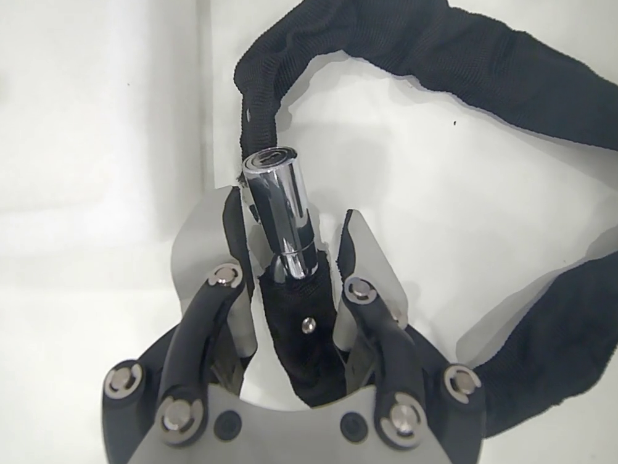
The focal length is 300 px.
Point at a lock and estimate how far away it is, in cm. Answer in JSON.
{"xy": [277, 209], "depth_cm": 9.6}
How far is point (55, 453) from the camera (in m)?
0.151
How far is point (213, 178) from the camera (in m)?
0.139
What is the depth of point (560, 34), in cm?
12.1
